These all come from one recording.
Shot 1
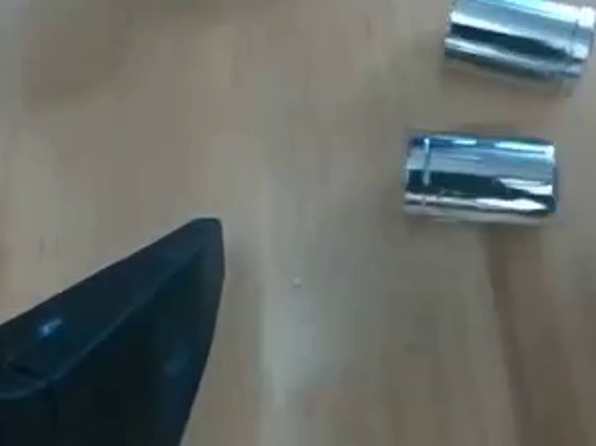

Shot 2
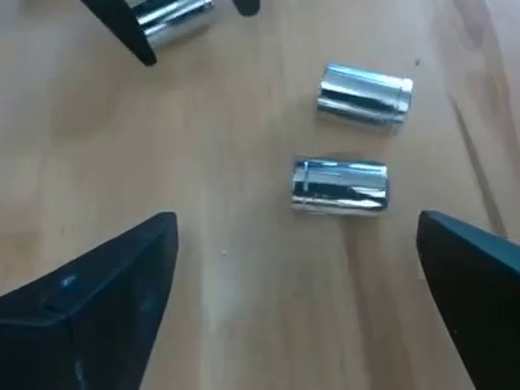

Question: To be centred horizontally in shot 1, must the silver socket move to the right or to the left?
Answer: left

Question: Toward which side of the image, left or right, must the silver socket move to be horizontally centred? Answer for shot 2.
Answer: left

